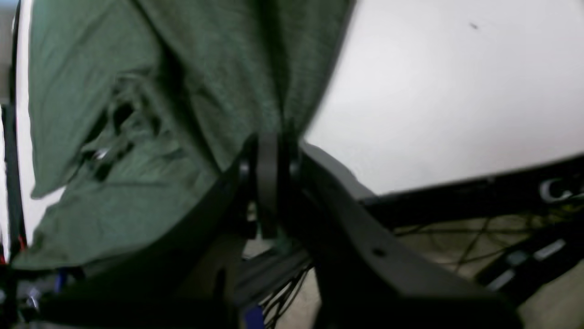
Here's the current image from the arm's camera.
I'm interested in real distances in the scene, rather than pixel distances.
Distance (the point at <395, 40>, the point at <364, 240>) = 0.080 metres.
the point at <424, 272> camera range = 0.052 metres.
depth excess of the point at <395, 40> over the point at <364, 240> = 0.037 metres.
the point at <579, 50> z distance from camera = 0.070 metres.
